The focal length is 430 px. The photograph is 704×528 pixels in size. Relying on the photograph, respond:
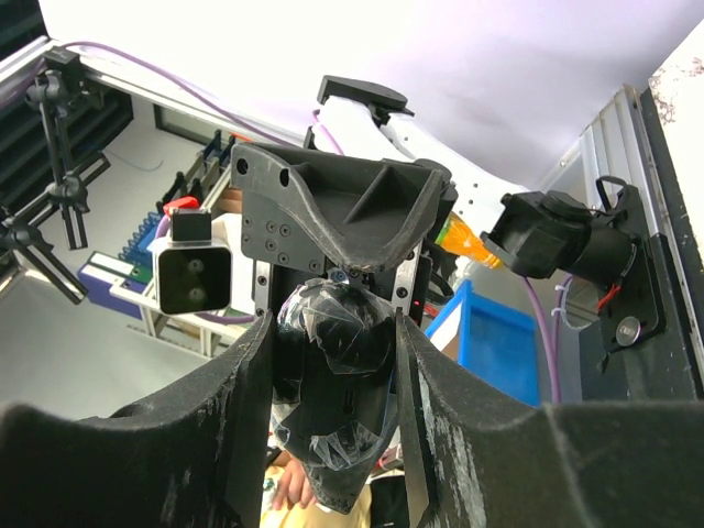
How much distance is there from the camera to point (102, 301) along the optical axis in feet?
7.557

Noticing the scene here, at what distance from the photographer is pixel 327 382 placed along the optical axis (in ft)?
0.432

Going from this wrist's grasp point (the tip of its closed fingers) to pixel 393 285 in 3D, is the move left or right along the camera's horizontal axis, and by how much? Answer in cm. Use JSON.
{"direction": "right", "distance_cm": 2.6}

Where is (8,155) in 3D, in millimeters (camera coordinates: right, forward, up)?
(-2044, 2515, 652)

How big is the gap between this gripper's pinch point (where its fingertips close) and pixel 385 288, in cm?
7.9

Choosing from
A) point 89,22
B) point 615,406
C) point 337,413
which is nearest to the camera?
point 615,406

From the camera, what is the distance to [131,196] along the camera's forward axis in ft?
9.397

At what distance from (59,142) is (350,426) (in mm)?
836

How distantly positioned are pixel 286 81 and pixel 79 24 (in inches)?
14.75

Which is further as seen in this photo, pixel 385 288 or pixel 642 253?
pixel 642 253

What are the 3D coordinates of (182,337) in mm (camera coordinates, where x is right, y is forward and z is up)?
(-976, 2430, -400)

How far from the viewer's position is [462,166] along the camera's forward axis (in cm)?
47.4

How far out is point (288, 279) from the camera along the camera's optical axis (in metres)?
0.243

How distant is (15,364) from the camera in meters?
2.273

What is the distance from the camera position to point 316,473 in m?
0.145

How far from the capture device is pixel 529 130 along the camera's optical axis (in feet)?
2.247

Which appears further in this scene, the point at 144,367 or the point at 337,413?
the point at 144,367

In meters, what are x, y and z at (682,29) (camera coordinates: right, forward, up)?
(0.400, 0.523, 0.290)

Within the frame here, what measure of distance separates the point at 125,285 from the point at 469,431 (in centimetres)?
243.2

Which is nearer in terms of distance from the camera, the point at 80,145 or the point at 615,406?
the point at 615,406

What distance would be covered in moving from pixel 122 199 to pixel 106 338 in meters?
0.943

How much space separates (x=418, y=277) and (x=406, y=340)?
100 millimetres

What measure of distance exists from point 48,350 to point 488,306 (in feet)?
8.519

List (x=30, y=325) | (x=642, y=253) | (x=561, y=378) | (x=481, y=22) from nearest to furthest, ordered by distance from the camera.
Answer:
(x=642, y=253), (x=561, y=378), (x=481, y=22), (x=30, y=325)

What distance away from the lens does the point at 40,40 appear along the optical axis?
0.753m

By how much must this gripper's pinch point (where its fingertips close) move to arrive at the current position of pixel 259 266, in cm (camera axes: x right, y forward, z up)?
(-4.7, 8.8, 1.9)

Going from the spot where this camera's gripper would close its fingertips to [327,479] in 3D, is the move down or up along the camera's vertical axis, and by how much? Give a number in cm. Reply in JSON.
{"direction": "down", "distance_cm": 5.2}
